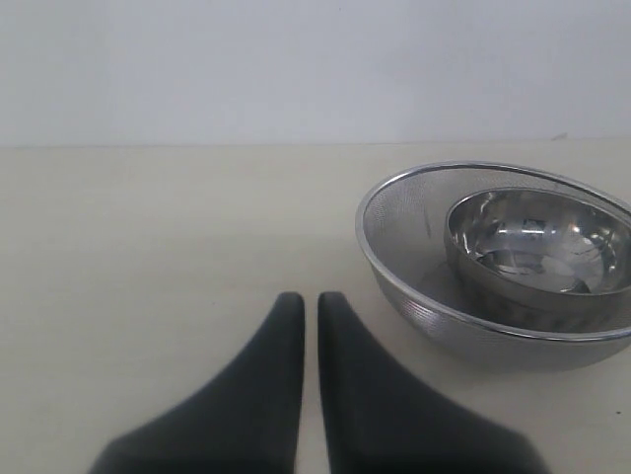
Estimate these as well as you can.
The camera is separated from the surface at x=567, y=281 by 0.368 metres.
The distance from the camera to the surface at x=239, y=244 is 0.467 metres.
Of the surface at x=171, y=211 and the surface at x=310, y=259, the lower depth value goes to the surface at x=310, y=259.
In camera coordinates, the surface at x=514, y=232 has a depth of 0.399 metres.
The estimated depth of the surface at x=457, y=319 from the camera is 0.273 metres.
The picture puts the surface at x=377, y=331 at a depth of 0.369 metres.
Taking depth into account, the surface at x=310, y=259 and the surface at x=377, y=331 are 0.104 metres apart.
